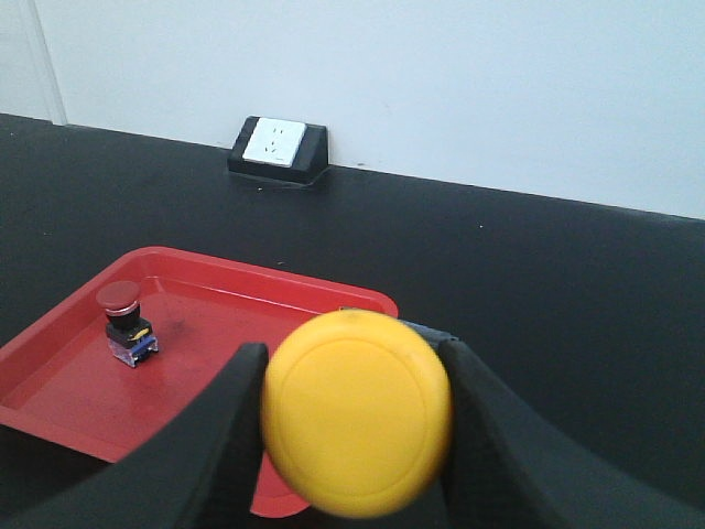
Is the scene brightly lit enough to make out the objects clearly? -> Yes, the lighting is bright enough to see the objects clearly.
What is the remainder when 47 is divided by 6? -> The remainder is 5, because 6 times 7 is 42.
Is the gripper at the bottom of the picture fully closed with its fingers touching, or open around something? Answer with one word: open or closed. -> Open
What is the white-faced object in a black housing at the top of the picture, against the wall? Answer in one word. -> Outlet
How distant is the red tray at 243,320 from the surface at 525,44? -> 52.1 centimeters
